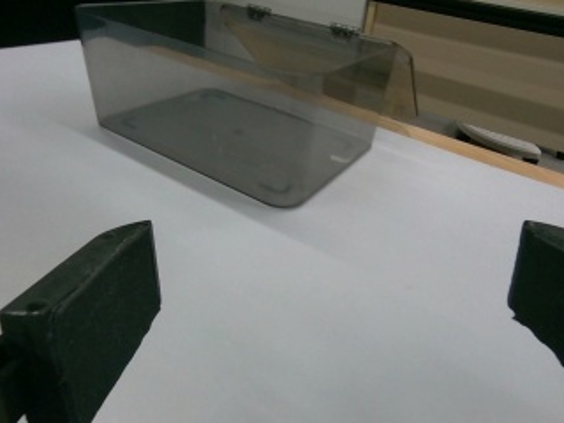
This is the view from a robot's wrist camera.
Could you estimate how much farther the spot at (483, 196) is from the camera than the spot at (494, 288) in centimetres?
~8.9 cm.
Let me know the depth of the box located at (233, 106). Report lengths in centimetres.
~25.3 cm.
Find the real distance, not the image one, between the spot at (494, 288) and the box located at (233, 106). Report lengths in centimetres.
~20.1 cm.
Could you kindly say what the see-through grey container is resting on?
A white surface.
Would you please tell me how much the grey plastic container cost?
Sorry, I can't tell from the photo.
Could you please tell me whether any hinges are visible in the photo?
Yes, there are.
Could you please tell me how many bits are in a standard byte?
Eight bits.
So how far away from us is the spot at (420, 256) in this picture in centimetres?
~24.9 cm.
